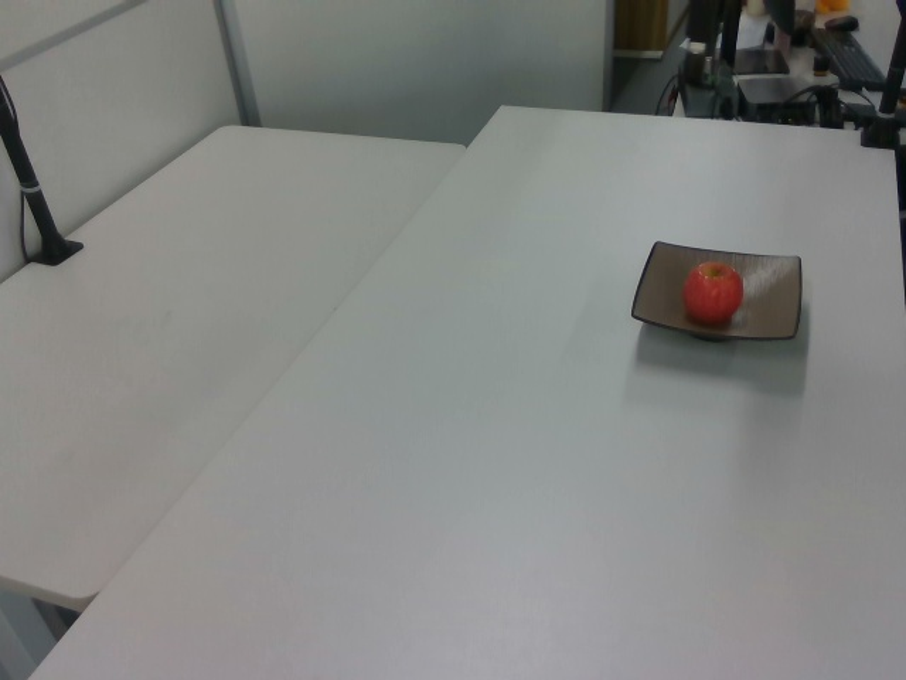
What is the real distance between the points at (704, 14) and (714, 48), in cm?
10.2
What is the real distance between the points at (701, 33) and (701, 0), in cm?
3.2
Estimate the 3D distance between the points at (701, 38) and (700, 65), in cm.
3.1
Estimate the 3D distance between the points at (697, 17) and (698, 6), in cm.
3.4
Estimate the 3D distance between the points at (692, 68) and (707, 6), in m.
0.070
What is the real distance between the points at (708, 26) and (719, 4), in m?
0.042
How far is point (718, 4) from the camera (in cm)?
93.1
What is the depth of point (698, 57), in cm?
93.3
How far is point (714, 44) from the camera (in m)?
1.015
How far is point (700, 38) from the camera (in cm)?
91.9
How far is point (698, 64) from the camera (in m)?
0.937
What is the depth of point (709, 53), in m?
1.021
